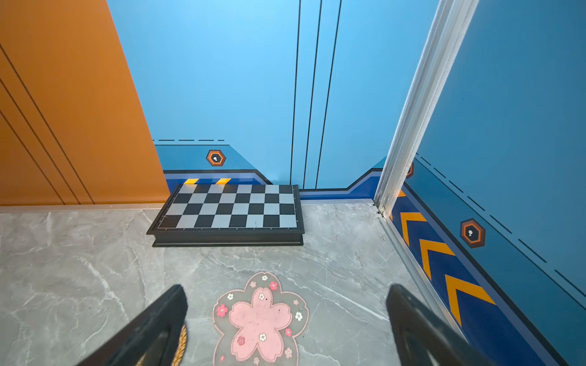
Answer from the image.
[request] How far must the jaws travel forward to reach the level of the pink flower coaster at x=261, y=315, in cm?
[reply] Approx. 14.2 cm.
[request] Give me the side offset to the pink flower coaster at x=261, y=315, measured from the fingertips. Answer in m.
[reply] Maybe 0.043 m left.
